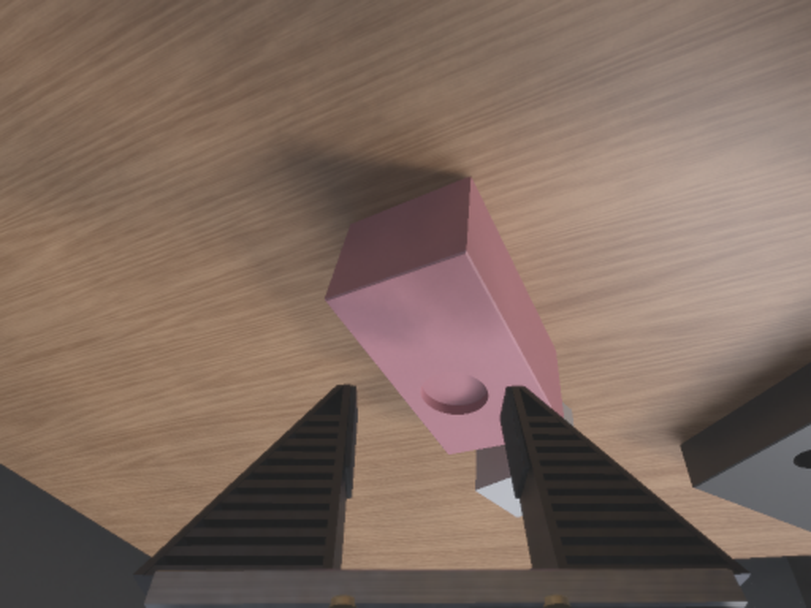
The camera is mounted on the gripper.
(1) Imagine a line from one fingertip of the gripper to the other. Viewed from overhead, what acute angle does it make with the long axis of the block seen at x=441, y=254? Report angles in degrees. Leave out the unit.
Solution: 60
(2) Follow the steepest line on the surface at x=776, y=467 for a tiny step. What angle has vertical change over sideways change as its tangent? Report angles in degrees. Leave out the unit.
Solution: 0
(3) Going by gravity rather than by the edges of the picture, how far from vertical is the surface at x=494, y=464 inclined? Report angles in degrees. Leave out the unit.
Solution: 0
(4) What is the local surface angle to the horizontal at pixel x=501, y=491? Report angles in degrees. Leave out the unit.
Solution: 1
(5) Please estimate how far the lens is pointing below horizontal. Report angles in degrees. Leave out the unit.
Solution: 47
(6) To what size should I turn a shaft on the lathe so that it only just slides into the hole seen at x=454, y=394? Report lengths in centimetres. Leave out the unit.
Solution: 2
